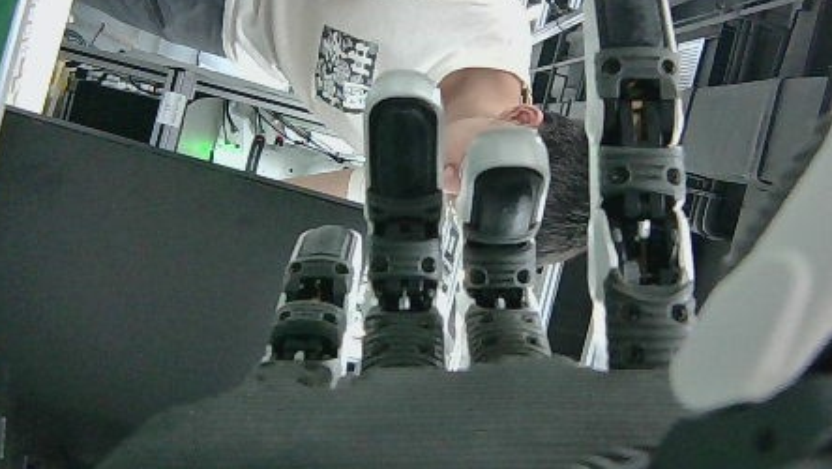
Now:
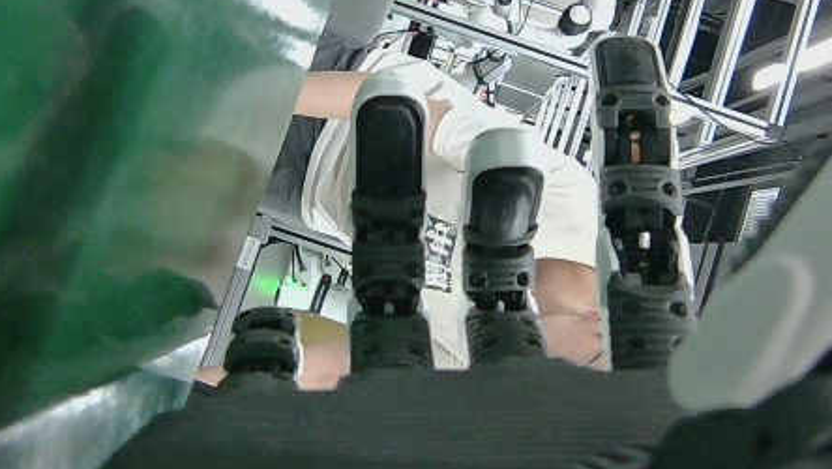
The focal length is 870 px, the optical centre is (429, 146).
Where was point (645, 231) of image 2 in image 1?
moved
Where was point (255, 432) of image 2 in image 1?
on the gripper
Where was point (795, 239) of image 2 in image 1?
on the gripper
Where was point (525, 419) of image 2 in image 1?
on the gripper
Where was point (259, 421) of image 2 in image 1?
on the gripper
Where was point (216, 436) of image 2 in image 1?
on the gripper
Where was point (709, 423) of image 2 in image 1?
on the gripper
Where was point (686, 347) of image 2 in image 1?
on the gripper
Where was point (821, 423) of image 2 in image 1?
on the gripper
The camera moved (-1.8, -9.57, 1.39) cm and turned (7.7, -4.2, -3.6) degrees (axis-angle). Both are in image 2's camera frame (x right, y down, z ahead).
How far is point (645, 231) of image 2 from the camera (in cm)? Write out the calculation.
In image 1: it moved, so can't triangulate
Estimated depth ≈ 18.3 cm
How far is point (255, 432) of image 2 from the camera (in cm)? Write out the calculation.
In image 1: it moves with the camera, so can't triangulate
Estimated depth ≈ 9.8 cm
